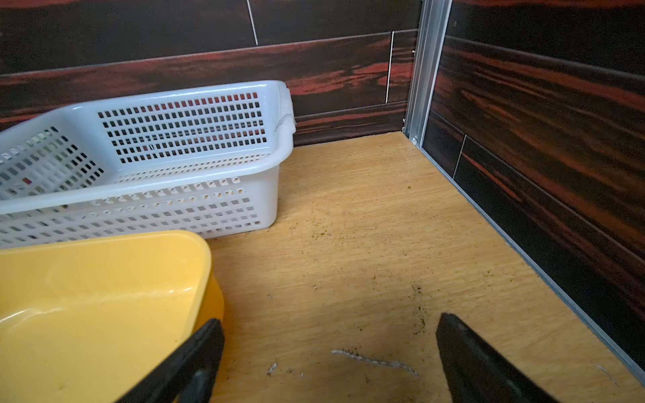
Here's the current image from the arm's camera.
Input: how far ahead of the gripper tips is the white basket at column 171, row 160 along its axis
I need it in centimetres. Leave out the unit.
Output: 31.8
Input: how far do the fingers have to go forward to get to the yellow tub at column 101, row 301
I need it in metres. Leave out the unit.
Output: 0.087
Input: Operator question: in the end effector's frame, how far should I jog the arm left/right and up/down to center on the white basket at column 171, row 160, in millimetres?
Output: left 276, then down 31
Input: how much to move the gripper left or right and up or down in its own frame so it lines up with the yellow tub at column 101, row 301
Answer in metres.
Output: left 0.215, then down 0.089
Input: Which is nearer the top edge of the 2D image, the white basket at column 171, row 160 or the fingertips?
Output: the white basket at column 171, row 160
